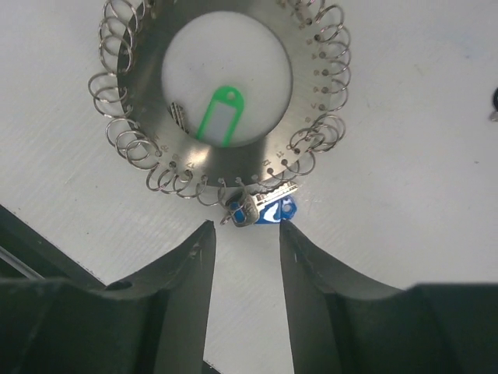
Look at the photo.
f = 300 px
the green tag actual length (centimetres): 4.0
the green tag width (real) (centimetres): 2.3
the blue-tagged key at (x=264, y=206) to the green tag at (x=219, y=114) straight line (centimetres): 7.0
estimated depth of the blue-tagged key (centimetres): 21.8
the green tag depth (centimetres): 20.4
